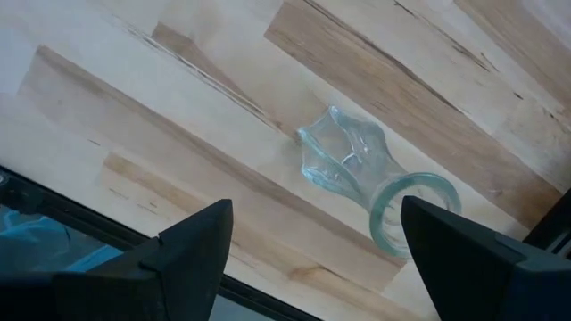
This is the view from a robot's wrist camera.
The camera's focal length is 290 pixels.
The left-right offset of the teal vase at column 350, row 165 with respect to the end effector is 1.5in right.
The remaining forward travel before the fingers are even with the teal vase at column 350, row 165 is 5.0in.
